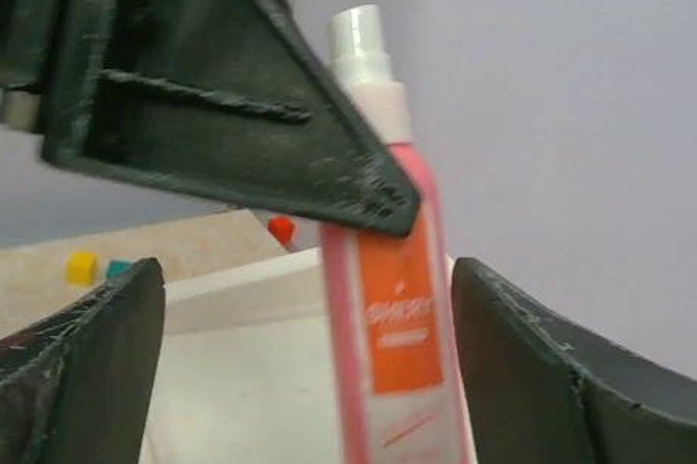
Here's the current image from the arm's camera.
What direction, left or right, puts the gripper in line with the pink bottle at 404,425? -> Right
